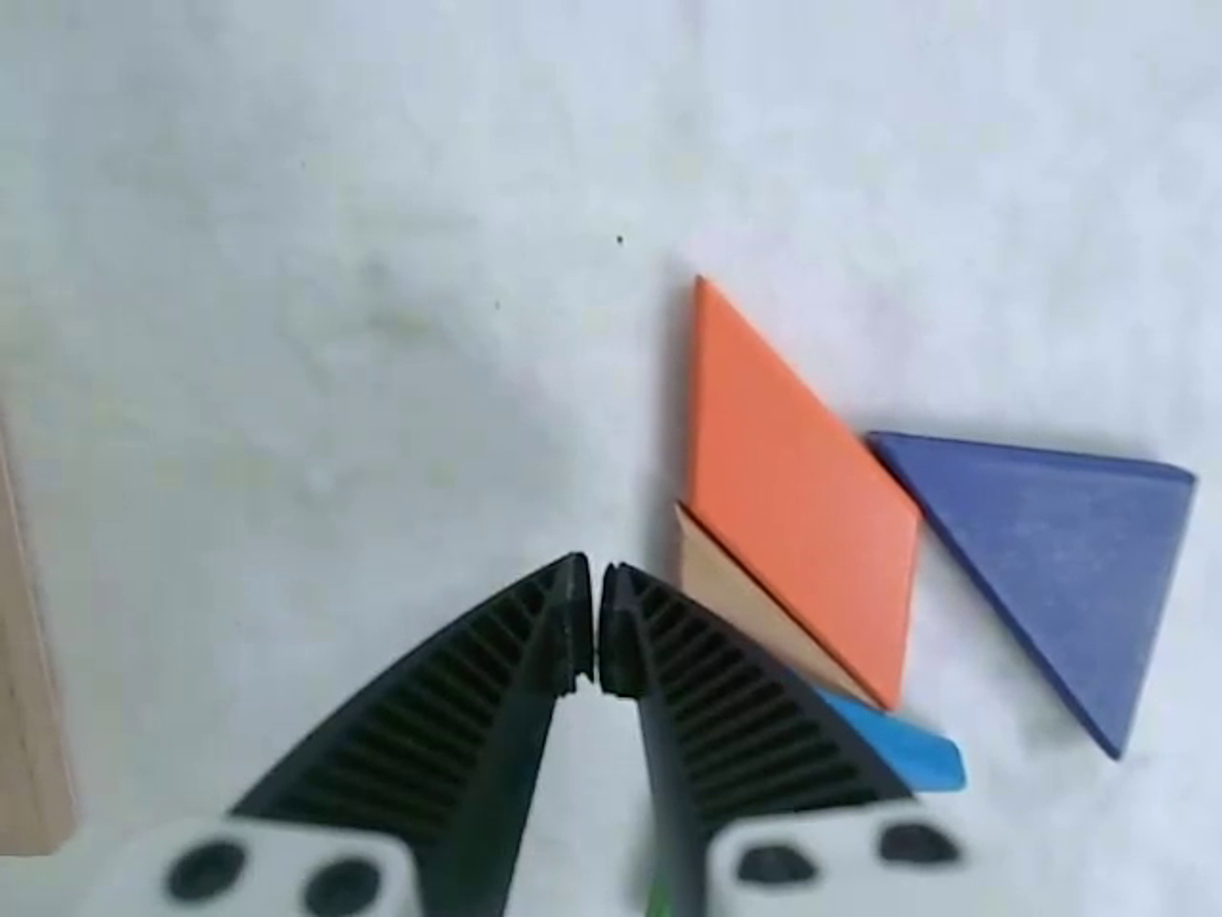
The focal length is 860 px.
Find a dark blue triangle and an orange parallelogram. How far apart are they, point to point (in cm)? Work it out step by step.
Dark blue triangle: at (1062, 543), depth: about 12.8 cm
Orange parallelogram: at (793, 480), depth: about 12.8 cm
Gap across the image: about 4.1 cm
Depth gap = 12.8 - 12.8 = 0.0 cm
Distance = sqrt(gap across the image^2 + depth gap^2) = sqrt(4.1^2 + 0.0^2) = 4.1 cm
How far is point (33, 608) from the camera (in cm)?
14.5
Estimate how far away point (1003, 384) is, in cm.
13.0
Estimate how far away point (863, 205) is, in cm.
12.3
